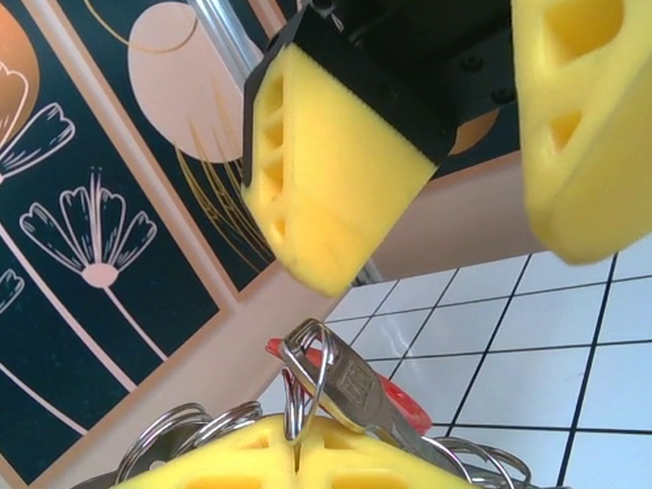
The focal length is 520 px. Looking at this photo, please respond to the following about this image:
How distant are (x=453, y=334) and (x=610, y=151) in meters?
0.542

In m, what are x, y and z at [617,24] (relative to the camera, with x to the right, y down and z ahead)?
(0.040, -0.031, 0.075)

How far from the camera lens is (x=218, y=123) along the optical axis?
788mm

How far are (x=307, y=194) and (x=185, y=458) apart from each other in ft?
0.228

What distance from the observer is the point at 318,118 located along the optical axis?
134 millimetres

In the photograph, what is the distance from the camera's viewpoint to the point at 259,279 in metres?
0.778

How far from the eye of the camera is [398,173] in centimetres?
15.0

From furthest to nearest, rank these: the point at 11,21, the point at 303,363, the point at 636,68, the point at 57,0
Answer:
the point at 57,0 → the point at 11,21 → the point at 303,363 → the point at 636,68

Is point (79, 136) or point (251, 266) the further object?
point (251, 266)

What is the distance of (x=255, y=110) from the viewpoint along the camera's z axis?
14.5cm

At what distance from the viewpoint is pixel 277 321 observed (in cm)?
78.5

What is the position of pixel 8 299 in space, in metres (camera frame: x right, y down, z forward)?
(-0.337, 0.058, 0.524)

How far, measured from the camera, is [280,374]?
2.308ft

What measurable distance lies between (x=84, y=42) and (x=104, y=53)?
0.088 ft

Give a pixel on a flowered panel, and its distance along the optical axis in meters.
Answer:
(4, 198), 0.543 meters

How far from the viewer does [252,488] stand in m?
0.070

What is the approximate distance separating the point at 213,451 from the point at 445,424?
42.6 cm

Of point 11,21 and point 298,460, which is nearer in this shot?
point 298,460
